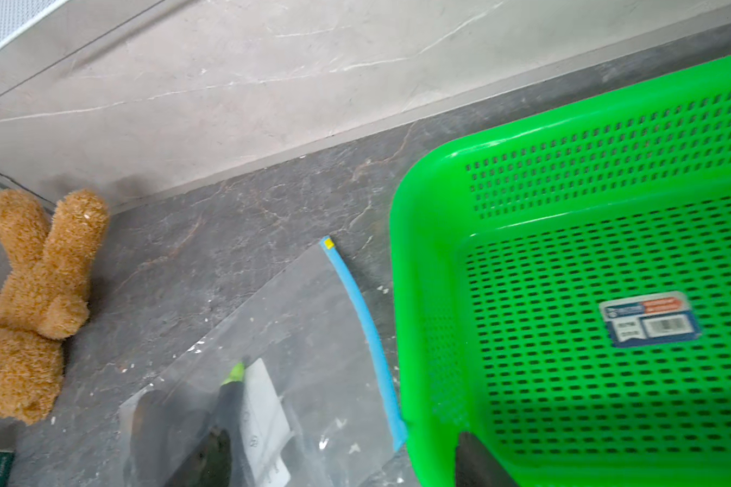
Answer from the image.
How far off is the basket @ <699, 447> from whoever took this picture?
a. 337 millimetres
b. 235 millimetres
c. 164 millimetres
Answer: b
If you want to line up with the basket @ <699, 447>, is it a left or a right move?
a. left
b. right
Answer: b
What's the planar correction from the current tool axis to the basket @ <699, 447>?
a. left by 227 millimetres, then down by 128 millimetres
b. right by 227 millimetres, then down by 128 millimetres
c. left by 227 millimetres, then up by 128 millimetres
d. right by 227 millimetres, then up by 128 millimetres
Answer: b
